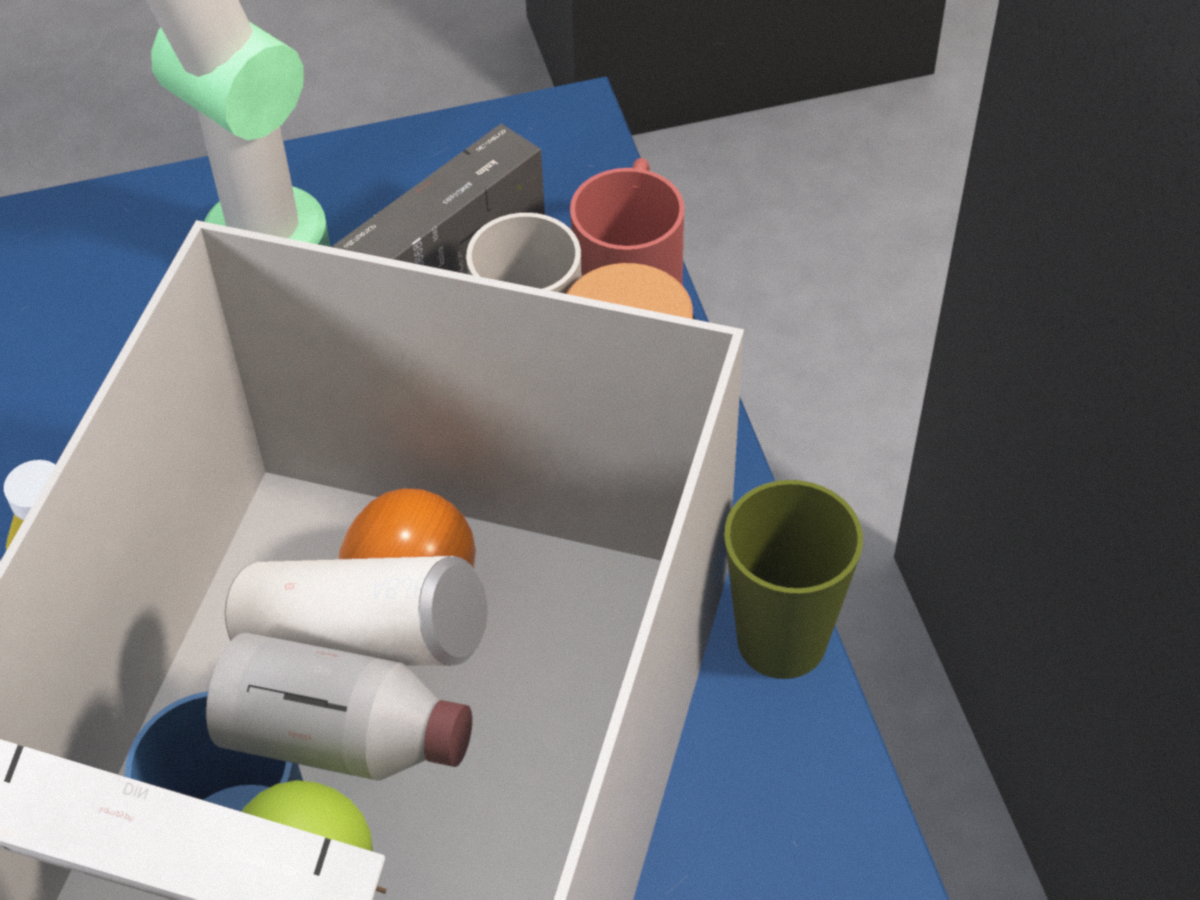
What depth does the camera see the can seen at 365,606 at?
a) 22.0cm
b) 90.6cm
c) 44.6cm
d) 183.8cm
b)
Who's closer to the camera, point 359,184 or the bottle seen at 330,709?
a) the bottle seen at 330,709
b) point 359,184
a)
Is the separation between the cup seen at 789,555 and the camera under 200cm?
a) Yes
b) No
a)
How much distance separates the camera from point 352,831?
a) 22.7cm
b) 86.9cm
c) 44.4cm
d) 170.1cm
b)
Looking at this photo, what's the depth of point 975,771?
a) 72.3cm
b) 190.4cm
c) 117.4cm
b)
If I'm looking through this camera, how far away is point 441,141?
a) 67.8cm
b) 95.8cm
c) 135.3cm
c)
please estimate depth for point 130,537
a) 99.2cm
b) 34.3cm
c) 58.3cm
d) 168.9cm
a)
